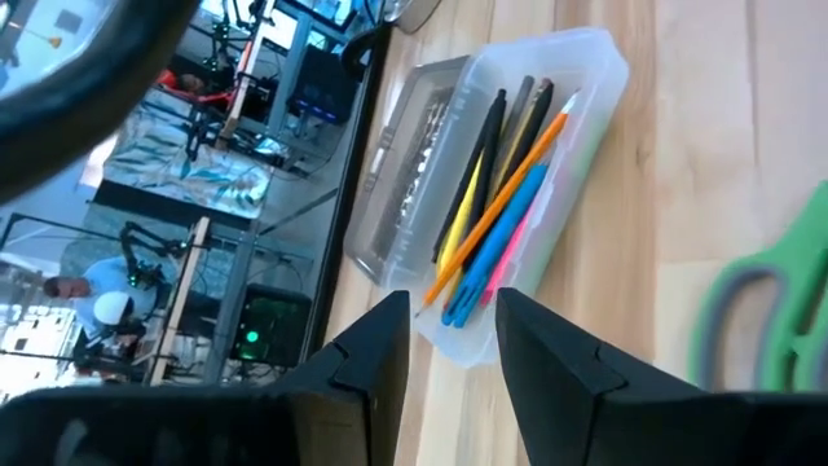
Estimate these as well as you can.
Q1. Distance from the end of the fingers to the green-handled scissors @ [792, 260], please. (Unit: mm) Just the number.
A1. 142

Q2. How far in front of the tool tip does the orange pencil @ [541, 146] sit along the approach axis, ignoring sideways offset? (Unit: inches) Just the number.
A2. 7.3

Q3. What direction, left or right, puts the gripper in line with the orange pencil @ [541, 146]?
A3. right

